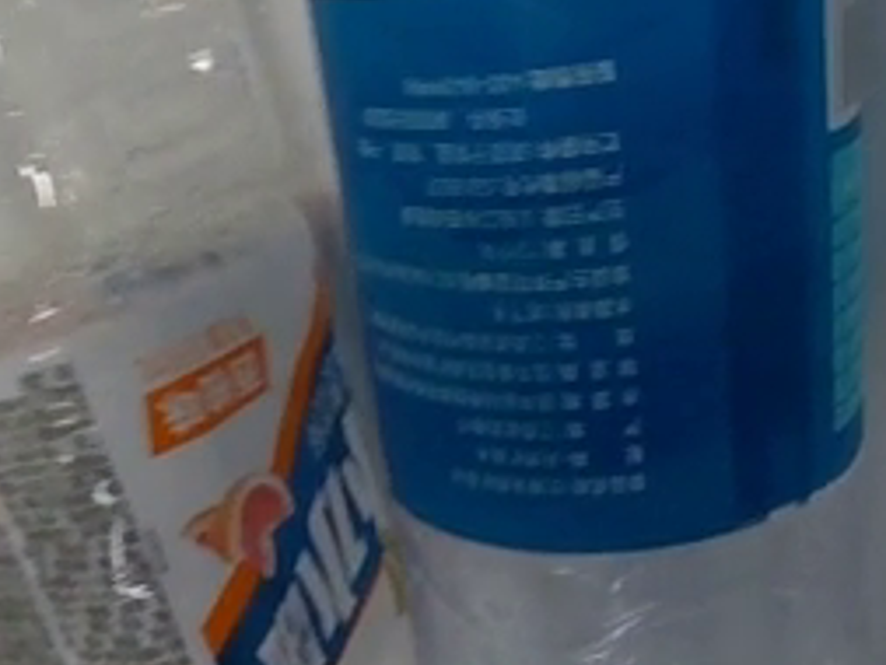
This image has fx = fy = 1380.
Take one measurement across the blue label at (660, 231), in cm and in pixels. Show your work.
Real size ≈ 5.6 cm
Edge pixels: (357, 277), (859, 201)
Apparent size = √((859 − 357)² + (277 − 201)²) = 508 px
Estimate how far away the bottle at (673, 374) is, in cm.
16.0
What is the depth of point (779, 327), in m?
0.147
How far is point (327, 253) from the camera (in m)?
0.231
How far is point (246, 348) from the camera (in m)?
0.200
